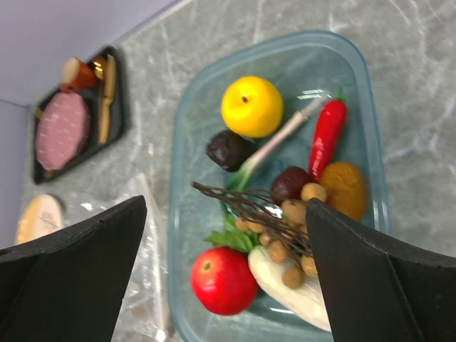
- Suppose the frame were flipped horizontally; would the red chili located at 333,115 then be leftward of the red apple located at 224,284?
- Yes
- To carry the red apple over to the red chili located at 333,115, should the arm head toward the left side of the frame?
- No
